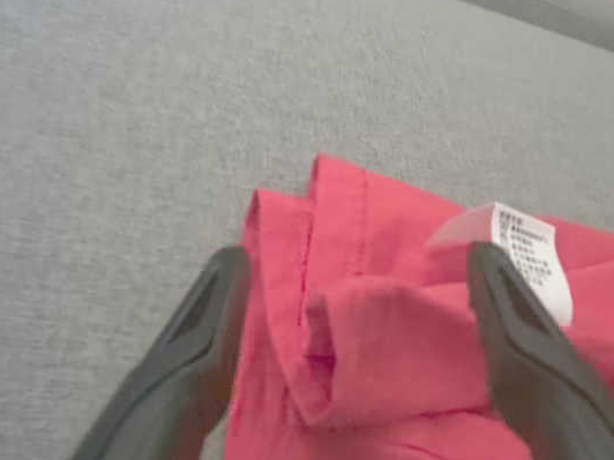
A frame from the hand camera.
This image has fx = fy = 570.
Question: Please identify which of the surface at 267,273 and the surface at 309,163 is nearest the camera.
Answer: The surface at 267,273.

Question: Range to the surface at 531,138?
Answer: 10.8 inches.

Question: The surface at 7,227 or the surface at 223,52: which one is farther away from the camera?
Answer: The surface at 223,52.

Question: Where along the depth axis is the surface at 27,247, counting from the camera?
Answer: 6.4 inches.

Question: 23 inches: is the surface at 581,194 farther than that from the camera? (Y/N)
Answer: N.

